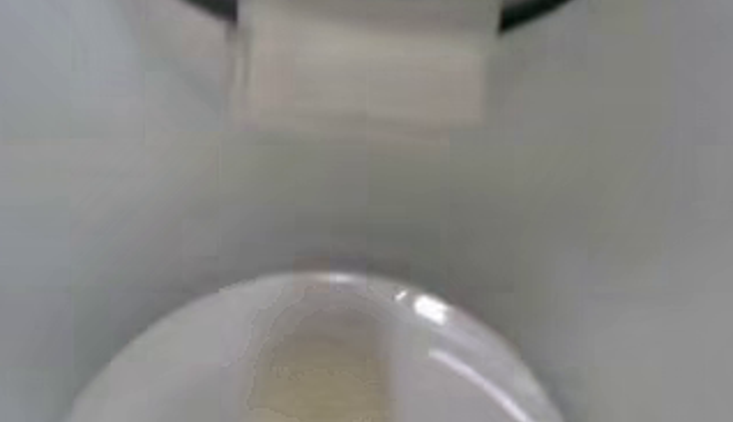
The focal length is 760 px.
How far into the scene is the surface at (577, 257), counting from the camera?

Estimated at 458 mm.

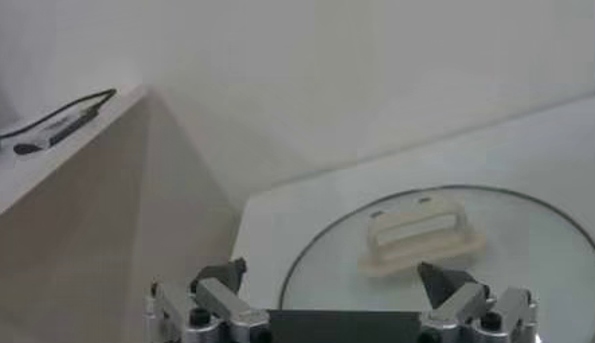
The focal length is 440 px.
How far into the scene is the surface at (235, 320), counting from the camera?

Estimated at 157 mm.

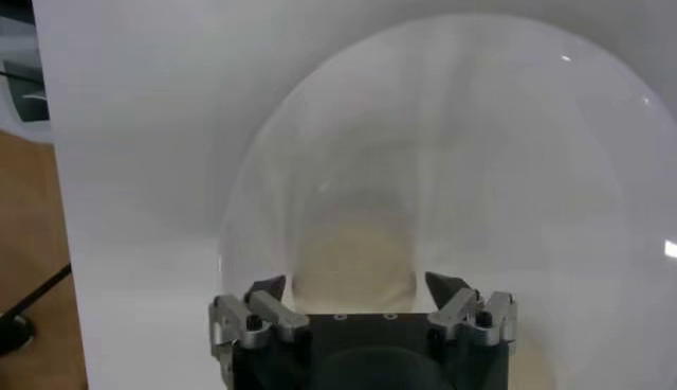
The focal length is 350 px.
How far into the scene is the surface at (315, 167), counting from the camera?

Estimated at 223 mm.

